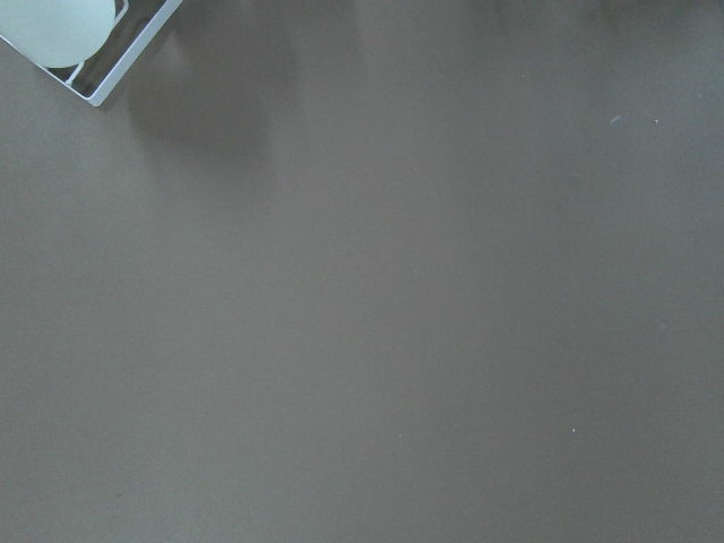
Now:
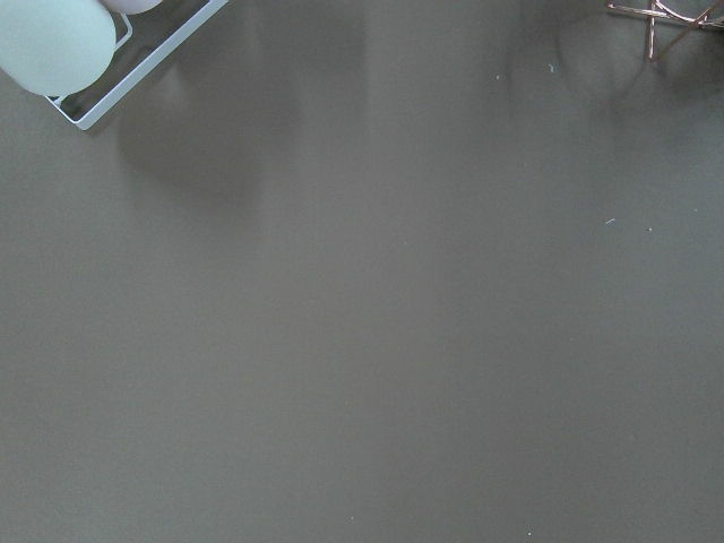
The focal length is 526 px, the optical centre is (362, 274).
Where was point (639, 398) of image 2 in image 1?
[667, 287]
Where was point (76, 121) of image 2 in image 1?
[88, 98]
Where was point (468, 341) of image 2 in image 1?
[490, 254]
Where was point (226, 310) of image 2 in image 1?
[254, 256]
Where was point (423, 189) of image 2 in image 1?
[427, 114]
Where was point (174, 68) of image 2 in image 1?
[173, 34]
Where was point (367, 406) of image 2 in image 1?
[400, 329]
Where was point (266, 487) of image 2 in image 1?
[315, 416]
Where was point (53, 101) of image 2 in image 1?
[65, 82]
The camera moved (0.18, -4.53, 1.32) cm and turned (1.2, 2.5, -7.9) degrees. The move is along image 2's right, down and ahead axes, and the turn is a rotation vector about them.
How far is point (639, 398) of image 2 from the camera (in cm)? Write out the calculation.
In image 1: (667, 287)
Lens distortion: small
Without the rotation = (667, 287) rotated by (-1.2, -2.5, 7.9) degrees = (632, 337)
Shift in y = 337 - 398 = -61 px
Pixels from centre = 337 - 274 = 63 px
Depth = (focal length * move down - pixels from centre * move ahead) / shift = (526 * (-4.53) - 63 * 1.32) / (-61) = (-2382.78 - 83.16) / (-61) = -2465.94 / (-61) = 40.4 cm
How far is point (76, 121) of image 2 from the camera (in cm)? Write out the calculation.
In image 1: (88, 98)
Lens distortion: small
Without the rotation = (88, 98) rotated by (-1.2, -2.5, 7.9) degrees = (87, 68)
Shift in y = 68 - 121 = -53 px
Pixels from centre = 68 - 274 = -206 px
Depth = (focal length * move down - pixels from centre * move ahead) / shift = (526 * (-4.53) - (-206) * 1.32) / (-53) = (-2382.78 - (-271.92)) / (-53) = -2110.86 / (-53) = 39.8 cm
